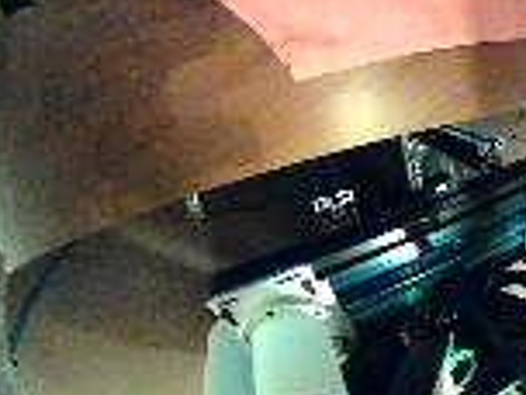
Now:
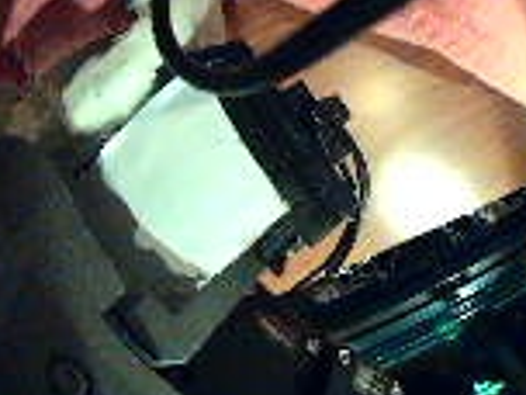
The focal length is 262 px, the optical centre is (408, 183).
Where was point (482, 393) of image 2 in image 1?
[451, 357]
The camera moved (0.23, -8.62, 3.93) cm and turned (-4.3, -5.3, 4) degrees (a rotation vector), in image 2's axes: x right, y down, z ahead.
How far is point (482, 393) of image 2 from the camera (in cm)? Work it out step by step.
Match in image 1: (451, 357)
Lens distortion: too large to triangulate
Estimated depth: about 33.0 cm
